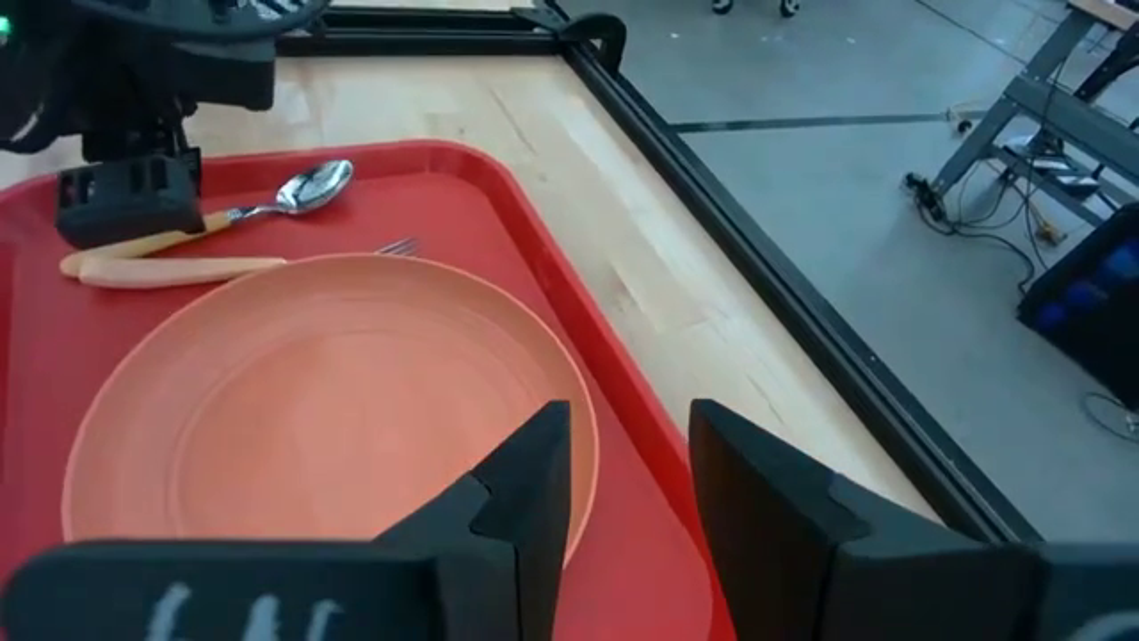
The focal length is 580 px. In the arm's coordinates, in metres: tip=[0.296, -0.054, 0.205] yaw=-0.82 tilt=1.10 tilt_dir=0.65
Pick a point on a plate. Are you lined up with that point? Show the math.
Plate: at (317, 394)
Going straight down, the gripper lands: below the image
Error right in the image ~ -0.119 m
Error up in the image ~ 0.126 m
Image right, in the arm's axes = (cos(yaw), sin(yaw)) = (cos(-0.82), sin(-0.82)) = (0.682, -0.731)
Image up, in the arm's axes = (-sin(yaw), cos(yaw)) = (0.731, 0.682)
Move = error right * image right + error up * image up = -0.119 * (0.682, -0.731) + 0.126 * (0.731, 0.682) = (0.011, 0.173) m
New position = tip + move = (0.296, -0.054) + (0.011, 0.173) = (0.307, 0.119) m
Length of the move = sqrt(0.011**2 + 0.173**2) = 0.173 m
Lined up (within 0.02 m)? 0.173 >= 0.02, so no
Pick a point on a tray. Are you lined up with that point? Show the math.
Tray: at (433, 193)
Going straight down, the gripper lands: below the image
Error right in the image ~ -0.088 m
Error up in the image ~ 0.331 m
Image right, in the arm's axes = (cos(yaw), sin(yaw)) = (cos(-0.82), sin(-0.82)) = (0.682, -0.731)
Image up, in the arm's axes = (-sin(yaw), cos(yaw)) = (0.731, 0.682)
Move = error right * image right + error up * image up = -0.088 * (0.682, -0.731) + 0.331 * (0.731, 0.682) = (0.182, 0.290) m
New position = tip + move = (0.296, -0.054) + (0.182, 0.290) = (0.478, 0.236) m
Length of the move = sqrt(0.182**2 + 0.290**2) = 0.342 m
Lined up (within 0.02 m)? 0.342 >= 0.02, so no
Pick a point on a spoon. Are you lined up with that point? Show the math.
Spoon: at (310, 189)
Going straight down, the gripper lands: below the image
Error right in the image ~ -0.171 m
Error up in the image ~ 0.294 m
Image right, in the arm's axes = (cos(yaw), sin(yaw)) = (cos(-0.82), sin(-0.82)) = (0.682, -0.731)
Image up, in the arm's axes = (-sin(yaw), cos(yaw)) = (0.731, 0.682)
Move = error right * image right + error up * image up = -0.171 * (0.682, -0.731) + 0.294 * (0.731, 0.682) = (0.098, 0.326) m
New position = tip + move = (0.296, -0.054) + (0.098, 0.326) = (0.394, 0.272) m
Length of the move = sqrt(0.098**2 + 0.326**2) = 0.340 m
Lined up (within 0.02 m)? 0.340 >= 0.02, so no
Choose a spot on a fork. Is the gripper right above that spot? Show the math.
Fork: at (104, 273)
Going straight down, the gripper lands: below the image
Error right in the image ~ -0.258 m
Error up in the image ~ 0.187 m
Image right, in the arm's axes = (cos(yaw), sin(yaw)) = (cos(-0.82), sin(-0.82)) = (0.682, -0.731)
Image up, in the arm's axes = (-sin(yaw), cos(yaw)) = (0.731, 0.682)
Move = error right * image right + error up * image up = -0.258 * (0.682, -0.731) + 0.187 * (0.731, 0.682) = (-0.039, 0.316) m
New position = tip + move = (0.296, -0.054) + (-0.039, 0.316) = (0.257, 0.262) m
Length of the move = sqrt((-0.039)**2 + 0.316**2) = 0.318 m
Lined up (within 0.02 m)? 0.318 >= 0.02, so no
